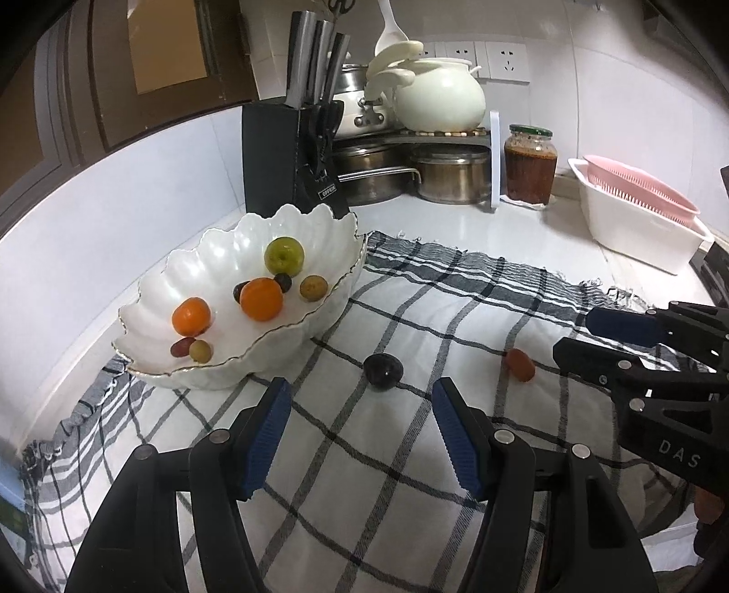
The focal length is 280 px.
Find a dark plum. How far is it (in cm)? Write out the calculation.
Location: (382, 371)
Opposite edges: (374, 353), (393, 387)
Size in the image = sqrt((393 - 374)**2 + (387 - 353)**2) = 39 px
True size ~ 2.8 cm
Depth = focal length * true size / size in the image = 280 * 2.8 / 39 = 20.1 cm
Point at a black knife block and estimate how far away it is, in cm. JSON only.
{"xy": [292, 154], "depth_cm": 30.9}
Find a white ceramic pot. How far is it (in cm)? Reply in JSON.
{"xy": [438, 98], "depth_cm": 31.3}
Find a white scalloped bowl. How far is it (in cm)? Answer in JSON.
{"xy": [319, 227], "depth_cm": 33.1}
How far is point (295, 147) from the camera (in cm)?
30.2
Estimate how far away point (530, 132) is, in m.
0.34
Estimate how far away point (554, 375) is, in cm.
17.9
